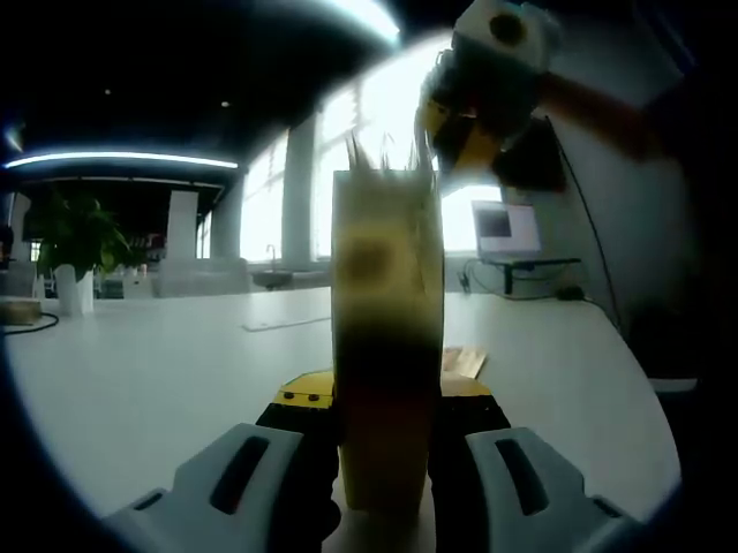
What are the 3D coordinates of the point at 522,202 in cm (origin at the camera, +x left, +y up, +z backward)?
(-72.6, 31.8, -100.3)

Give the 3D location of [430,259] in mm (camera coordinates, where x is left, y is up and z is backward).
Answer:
(-18, 2, -77)

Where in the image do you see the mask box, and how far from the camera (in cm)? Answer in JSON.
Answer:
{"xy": [386, 289], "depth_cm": 7.7}

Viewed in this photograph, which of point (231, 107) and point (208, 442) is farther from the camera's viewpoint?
point (231, 107)

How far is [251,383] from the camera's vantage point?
0.210 m

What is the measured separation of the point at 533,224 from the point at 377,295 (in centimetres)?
118.4

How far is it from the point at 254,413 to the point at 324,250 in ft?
7.130

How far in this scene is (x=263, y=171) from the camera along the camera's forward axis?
333.7 cm

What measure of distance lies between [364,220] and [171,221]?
219.77 inches

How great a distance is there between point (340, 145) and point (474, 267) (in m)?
1.847

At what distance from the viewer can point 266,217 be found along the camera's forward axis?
10.247 feet

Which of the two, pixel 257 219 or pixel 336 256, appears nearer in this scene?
pixel 336 256

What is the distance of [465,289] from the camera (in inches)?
36.47

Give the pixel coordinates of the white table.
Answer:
[151,369]

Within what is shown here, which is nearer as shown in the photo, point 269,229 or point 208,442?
point 208,442

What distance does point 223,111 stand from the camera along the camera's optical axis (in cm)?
226.5

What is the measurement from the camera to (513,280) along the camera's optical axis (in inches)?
39.92

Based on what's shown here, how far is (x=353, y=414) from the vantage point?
75mm

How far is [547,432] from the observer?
110mm
